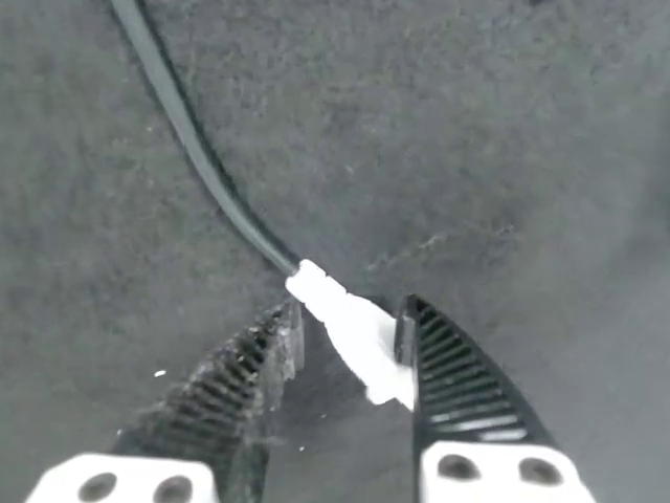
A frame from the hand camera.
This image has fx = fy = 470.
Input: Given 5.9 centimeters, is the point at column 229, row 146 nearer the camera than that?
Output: no
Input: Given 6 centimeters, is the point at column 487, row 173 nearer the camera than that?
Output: no
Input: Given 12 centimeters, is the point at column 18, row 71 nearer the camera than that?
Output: yes
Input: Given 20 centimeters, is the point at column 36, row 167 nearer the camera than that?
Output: yes
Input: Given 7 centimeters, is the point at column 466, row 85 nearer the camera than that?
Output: no
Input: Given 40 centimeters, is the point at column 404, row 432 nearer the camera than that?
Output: yes
